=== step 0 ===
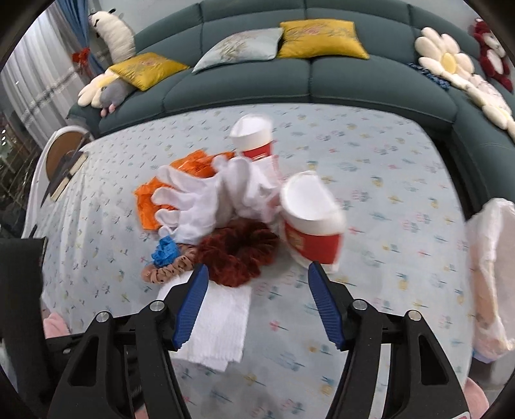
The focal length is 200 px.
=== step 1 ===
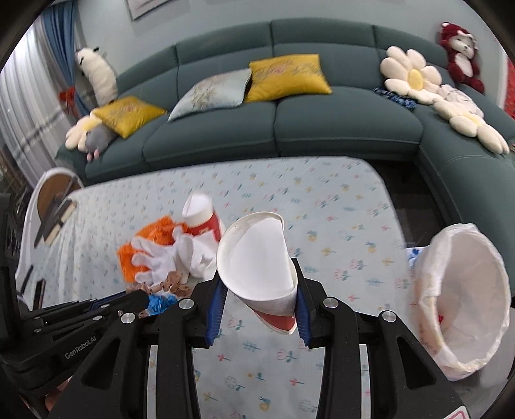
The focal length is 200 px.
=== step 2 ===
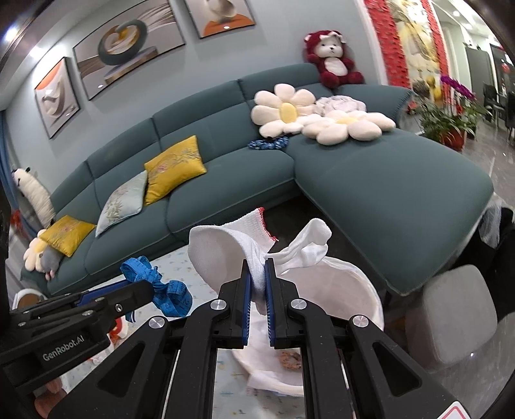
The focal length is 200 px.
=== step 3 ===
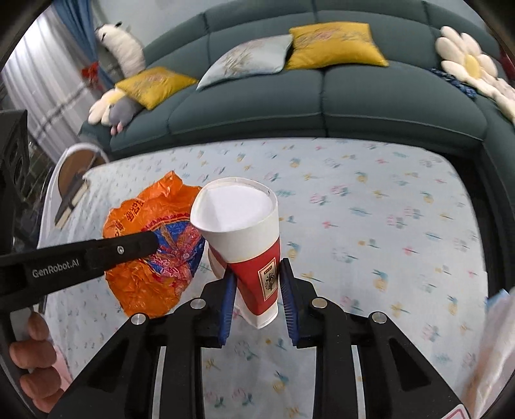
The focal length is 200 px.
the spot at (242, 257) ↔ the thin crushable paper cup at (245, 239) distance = 1.1 cm
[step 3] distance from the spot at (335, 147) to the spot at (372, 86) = 45.1 cm
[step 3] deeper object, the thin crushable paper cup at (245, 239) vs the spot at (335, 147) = the spot at (335, 147)
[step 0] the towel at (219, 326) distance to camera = 17.4 cm
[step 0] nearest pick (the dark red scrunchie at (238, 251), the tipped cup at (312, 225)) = the tipped cup
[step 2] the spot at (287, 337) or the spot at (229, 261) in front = the spot at (287, 337)
